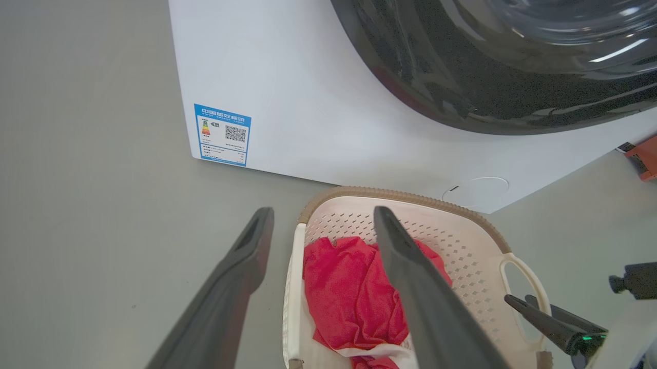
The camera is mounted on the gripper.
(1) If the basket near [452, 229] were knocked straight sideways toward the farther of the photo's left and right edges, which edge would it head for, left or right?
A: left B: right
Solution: A
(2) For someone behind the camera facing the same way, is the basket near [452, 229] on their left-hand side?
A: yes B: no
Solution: B
